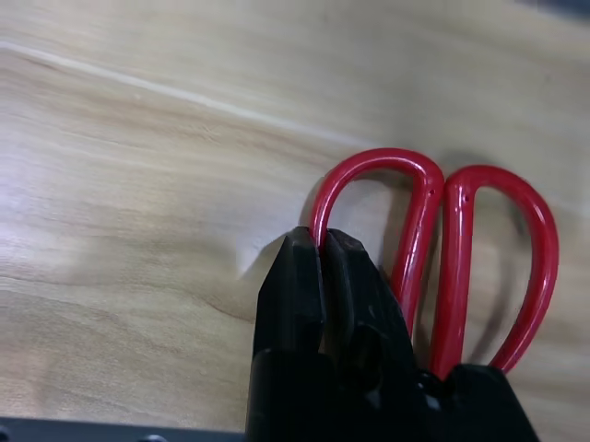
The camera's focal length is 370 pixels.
The distance from the point at [64, 224] to the red-handled scissors located at [461, 248] is 5.1 inches.
The point at [434, 346] lies at roughly 4.5 inches from the camera.
How much farther the point at [178, 24] is than the point at [64, 224] from the camera: 0.8 inches.
The z-distance from the camera to the red-handled scissors located at [461, 248] is 4.5 inches.
